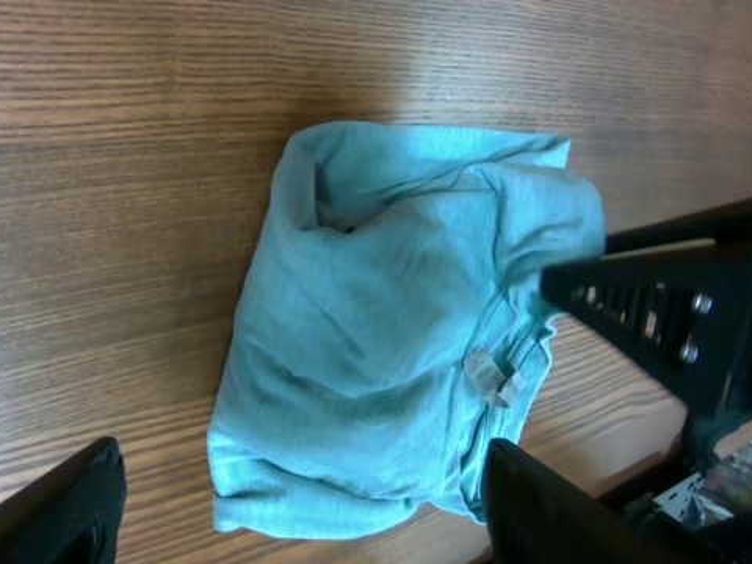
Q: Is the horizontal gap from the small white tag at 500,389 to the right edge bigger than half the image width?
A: no
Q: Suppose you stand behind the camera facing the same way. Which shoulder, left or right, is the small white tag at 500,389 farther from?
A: left
